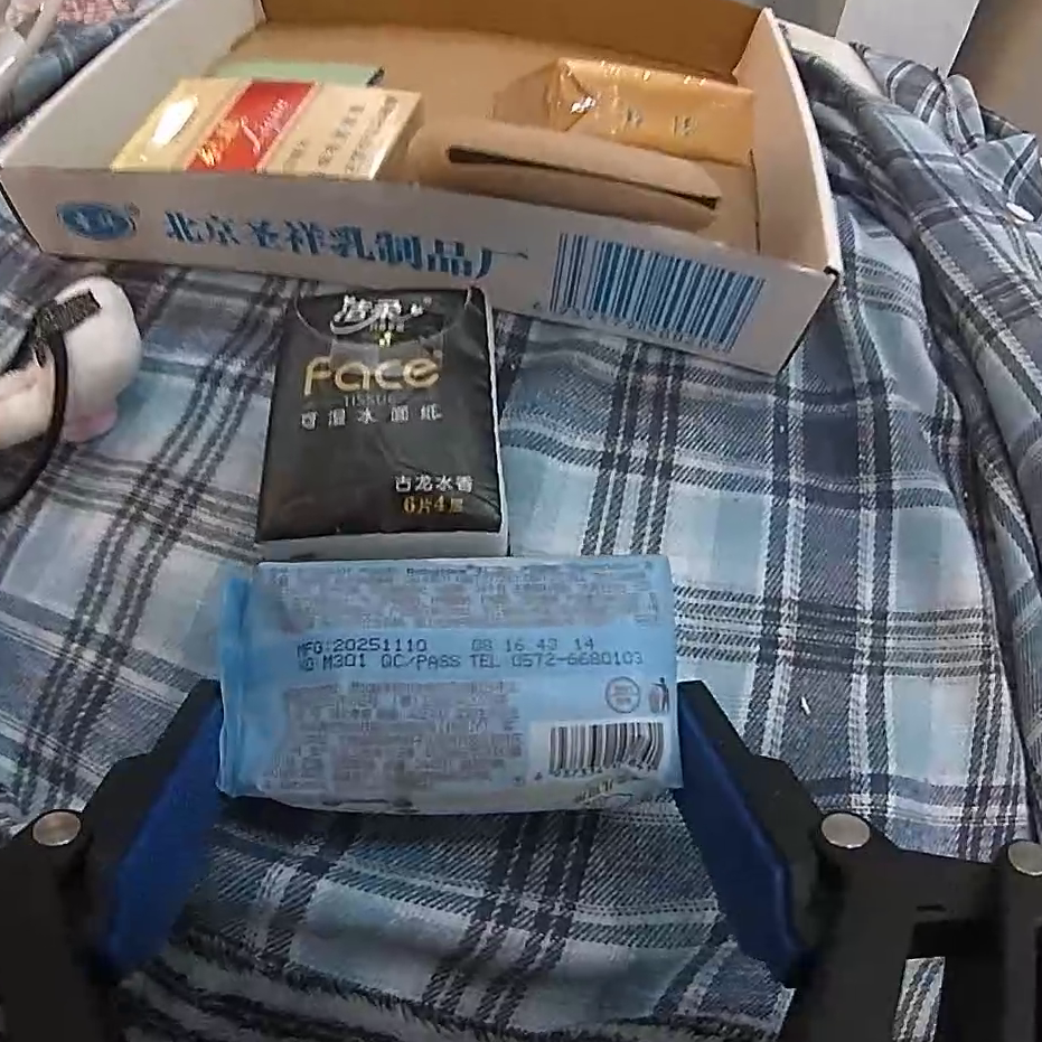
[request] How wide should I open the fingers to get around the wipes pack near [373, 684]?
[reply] 4.0 cm
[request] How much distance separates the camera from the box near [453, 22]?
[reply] 25.3 cm
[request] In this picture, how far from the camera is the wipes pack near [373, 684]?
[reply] 10.1 cm
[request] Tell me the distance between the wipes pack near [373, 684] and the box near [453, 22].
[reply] 28.7 cm
